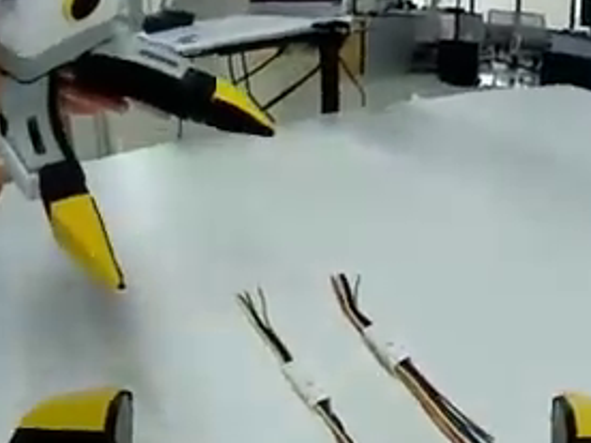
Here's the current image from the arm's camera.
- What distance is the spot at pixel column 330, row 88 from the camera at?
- about 0.826 metres
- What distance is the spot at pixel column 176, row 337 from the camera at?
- about 0.269 metres
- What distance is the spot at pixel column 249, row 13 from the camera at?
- about 0.837 metres
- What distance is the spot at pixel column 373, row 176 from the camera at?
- about 0.478 metres
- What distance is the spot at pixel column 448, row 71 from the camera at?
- about 4.465 metres
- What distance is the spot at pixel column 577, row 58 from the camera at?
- about 3.417 metres
